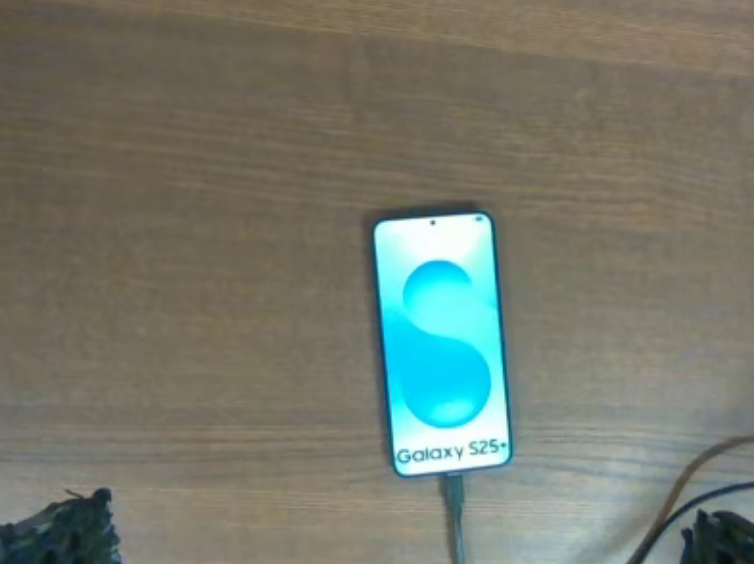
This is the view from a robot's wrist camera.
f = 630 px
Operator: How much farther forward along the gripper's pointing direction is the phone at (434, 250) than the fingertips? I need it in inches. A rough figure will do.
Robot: 11 in
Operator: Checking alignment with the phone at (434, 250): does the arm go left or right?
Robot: right
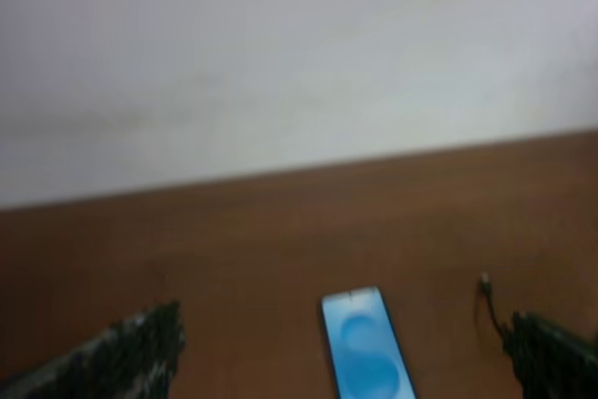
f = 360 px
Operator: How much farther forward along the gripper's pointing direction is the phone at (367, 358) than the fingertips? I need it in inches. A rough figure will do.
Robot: 8 in
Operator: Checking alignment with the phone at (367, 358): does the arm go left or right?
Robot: right
